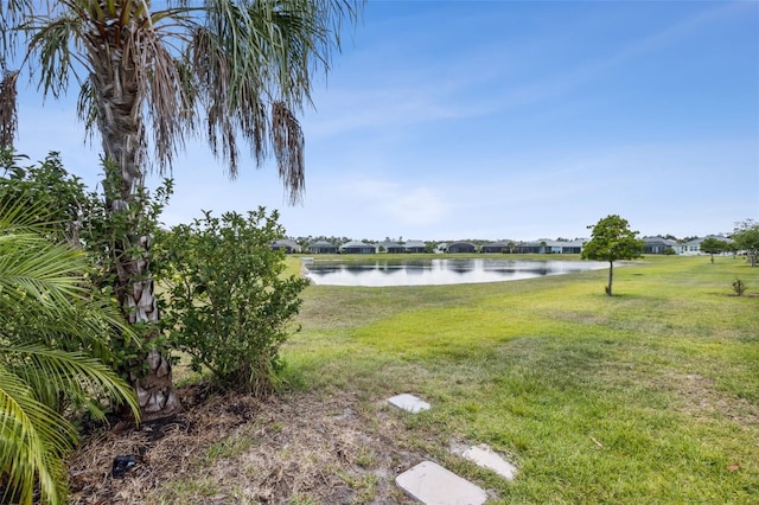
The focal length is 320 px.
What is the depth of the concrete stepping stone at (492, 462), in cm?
224.3
